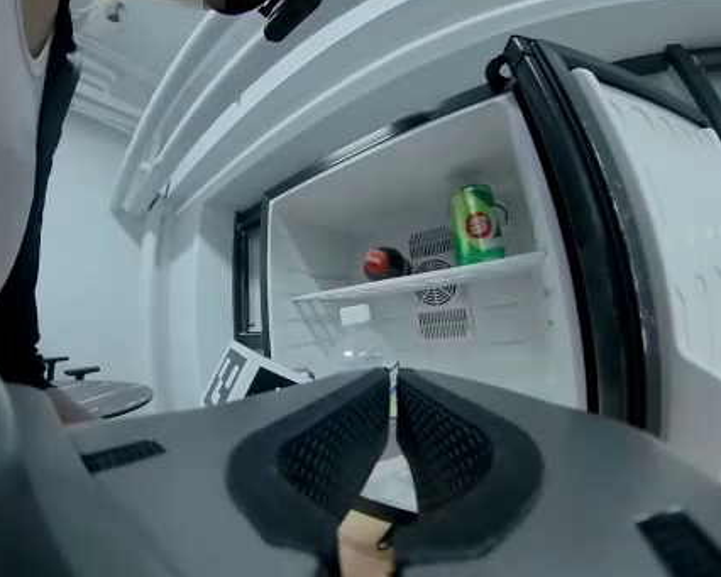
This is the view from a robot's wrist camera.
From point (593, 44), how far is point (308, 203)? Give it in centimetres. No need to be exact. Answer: Straight line: 110 cm.
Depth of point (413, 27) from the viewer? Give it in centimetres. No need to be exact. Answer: Approximately 64 cm.
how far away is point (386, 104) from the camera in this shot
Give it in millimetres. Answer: Approximately 823 mm.
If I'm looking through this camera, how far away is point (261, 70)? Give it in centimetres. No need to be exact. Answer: Maybe 79 cm.
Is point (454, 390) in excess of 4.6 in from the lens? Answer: no
